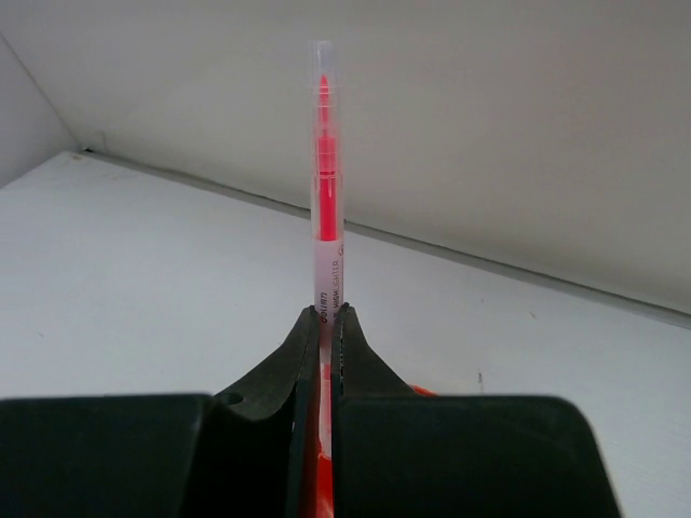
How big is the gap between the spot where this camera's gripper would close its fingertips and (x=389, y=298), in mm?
279

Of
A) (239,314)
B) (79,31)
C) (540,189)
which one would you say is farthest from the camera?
(79,31)

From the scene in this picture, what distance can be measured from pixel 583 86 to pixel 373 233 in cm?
26.2

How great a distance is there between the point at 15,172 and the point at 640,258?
0.95 m

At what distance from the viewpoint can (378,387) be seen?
79 mm

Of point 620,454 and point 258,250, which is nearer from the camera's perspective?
point 620,454

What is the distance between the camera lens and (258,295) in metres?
0.45

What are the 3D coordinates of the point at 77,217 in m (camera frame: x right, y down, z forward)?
(-0.396, -0.065, 0.619)

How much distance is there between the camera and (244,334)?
1.377 ft

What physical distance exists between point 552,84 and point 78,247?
0.58 metres

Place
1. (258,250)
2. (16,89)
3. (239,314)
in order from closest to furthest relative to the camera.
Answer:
(239,314) → (258,250) → (16,89)

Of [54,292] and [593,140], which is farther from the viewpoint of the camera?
[54,292]

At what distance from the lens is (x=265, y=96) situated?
46.2 centimetres

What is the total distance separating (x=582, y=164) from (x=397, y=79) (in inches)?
6.49

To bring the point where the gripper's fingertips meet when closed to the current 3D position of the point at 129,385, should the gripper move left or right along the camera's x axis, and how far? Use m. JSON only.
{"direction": "left", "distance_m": 0.200}

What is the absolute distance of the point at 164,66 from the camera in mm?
519

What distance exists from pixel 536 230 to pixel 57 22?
671 mm

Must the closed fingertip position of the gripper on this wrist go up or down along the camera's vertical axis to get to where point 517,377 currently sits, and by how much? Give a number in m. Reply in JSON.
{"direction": "down", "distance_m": 0.074}

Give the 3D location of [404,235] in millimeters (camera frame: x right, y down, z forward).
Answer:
(66, -31, 499)

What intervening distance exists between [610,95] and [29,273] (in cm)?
65.3

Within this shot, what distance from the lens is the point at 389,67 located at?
1.183 feet

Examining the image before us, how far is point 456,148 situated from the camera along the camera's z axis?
0.38m

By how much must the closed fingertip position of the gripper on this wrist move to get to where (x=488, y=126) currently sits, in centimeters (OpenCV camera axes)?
(12.1, -13.0, 20.0)

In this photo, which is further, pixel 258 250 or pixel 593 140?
pixel 258 250

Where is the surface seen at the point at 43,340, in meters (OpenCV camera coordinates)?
(-0.327, 0.085, 0.455)

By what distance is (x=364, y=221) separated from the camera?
518mm

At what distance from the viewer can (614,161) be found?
0.31 metres
